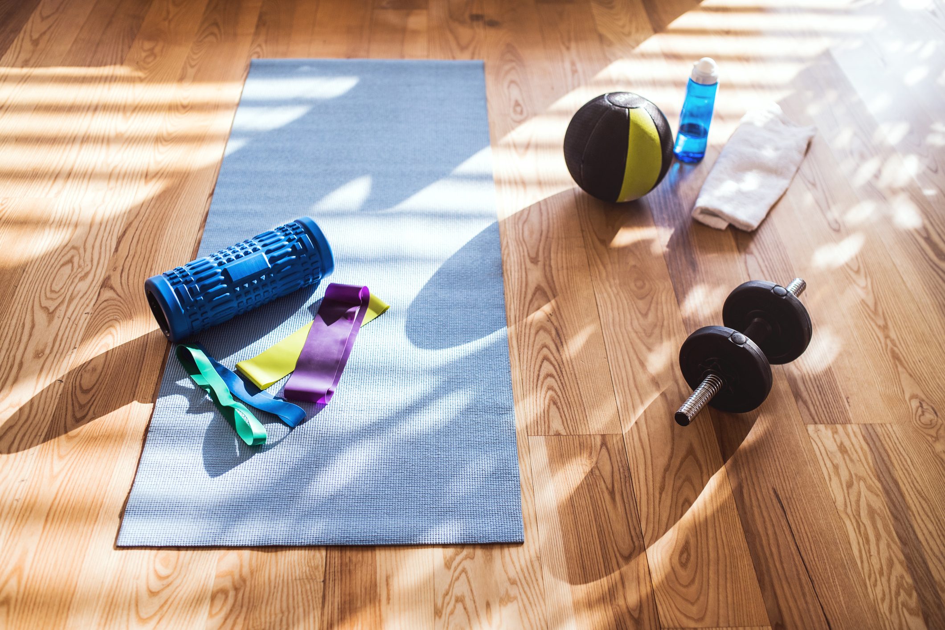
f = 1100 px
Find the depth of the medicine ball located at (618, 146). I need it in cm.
223
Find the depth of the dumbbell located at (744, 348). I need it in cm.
187
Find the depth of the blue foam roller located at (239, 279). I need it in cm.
205
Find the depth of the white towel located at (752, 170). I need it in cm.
247
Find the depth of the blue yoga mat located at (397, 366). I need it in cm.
206
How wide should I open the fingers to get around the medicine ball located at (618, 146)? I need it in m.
0.22
